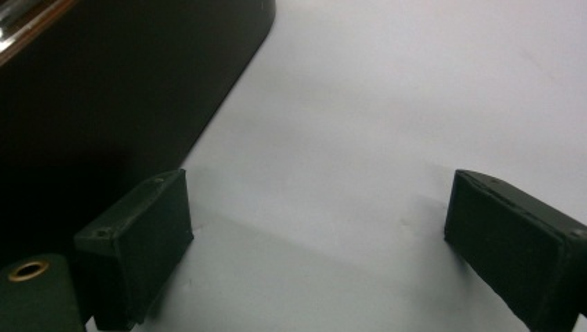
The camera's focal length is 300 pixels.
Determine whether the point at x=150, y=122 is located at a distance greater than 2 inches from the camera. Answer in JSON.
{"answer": true}

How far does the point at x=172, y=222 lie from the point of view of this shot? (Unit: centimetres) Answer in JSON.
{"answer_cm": 8.4}

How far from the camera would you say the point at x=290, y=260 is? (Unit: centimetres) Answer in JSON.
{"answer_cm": 11.7}

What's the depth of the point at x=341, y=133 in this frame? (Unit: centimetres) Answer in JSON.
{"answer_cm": 14.2}

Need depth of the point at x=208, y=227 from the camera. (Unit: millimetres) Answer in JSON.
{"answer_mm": 125}

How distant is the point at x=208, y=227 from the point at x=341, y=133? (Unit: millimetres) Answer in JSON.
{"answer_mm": 73}

